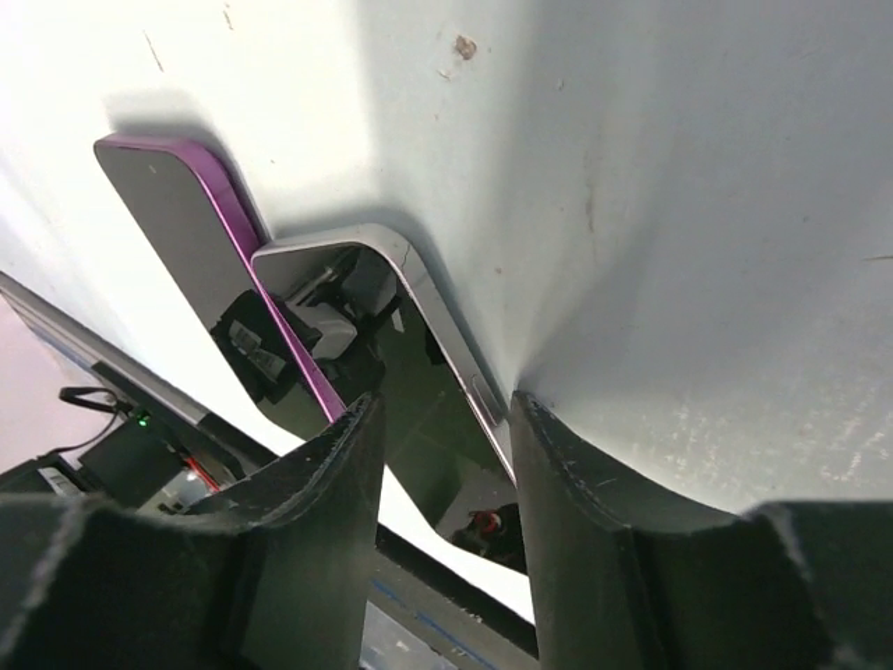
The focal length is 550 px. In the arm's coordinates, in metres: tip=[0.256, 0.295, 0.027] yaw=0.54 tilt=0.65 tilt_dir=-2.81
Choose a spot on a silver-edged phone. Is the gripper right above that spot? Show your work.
Silver-edged phone: at (377, 300)
Spot straight below the gripper: (457, 390)
Error right in the image ≈ -0.023 m
Error up in the image ≈ 0.023 m
Image right, in the arm's axes = (cos(yaw), sin(yaw)) = (cos(0.54), sin(0.54)) = (0.858, 0.514)
Image up, in the arm's axes = (-sin(yaw), cos(yaw)) = (-0.514, 0.858)
Move = error right × image right + error up × image up = -0.023 × (0.858, 0.514) + 0.023 × (-0.514, 0.858) = (-0.032, 0.008) m
Target = tip + move = (0.256, 0.295) + (-0.032, 0.008) = (0.224, 0.303) m
Length of the move = √((-0.032)² + 0.008²) = 0.033 m
Lined up (within 0.02 m)? 0.033 ≥ 0.02, so no
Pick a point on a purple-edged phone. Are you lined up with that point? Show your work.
Purple-edged phone: at (175, 210)
Spot straight below the gripper: (457, 390)
Error right in the image ≈ -0.114 m
Error up in the image ≈ 0.020 m
Image right, in the arm's axes = (cos(yaw), sin(yaw)) = (cos(0.54), sin(0.54)) = (0.858, 0.514)
Image up, in the arm's axes = (-sin(yaw), cos(yaw)) = (-0.514, 0.858)
Move = error right × image right + error up × image up = -0.114 × (0.858, 0.514) + 0.020 × (-0.514, 0.858) = (-0.108, -0.041) m
Target = tip + move = (0.256, 0.295) + (-0.108, -0.041) = (0.148, 0.254) m
Length of the move = √((-0.108)² + (-0.041)²) = 0.116 m
Lined up (within 0.02 m)? 0.116 ≥ 0.02, so no
